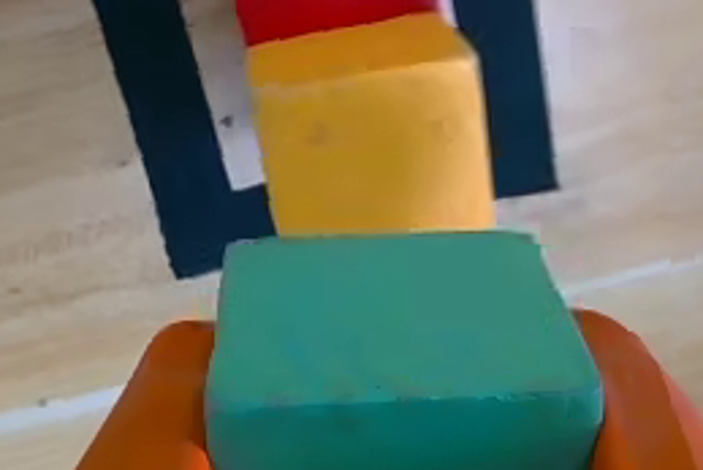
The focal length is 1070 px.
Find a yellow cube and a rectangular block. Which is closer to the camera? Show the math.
Yellow cube: pixel (367, 110), depth ≈ 18.2 cm
Rectangular block: pixel (405, 384), depth ≈ 11.3 cm
Comparison: 11.3 < 18.2
Closer: rectangular block
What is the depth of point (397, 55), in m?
0.187
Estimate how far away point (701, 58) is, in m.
0.263
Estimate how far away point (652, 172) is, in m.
0.275
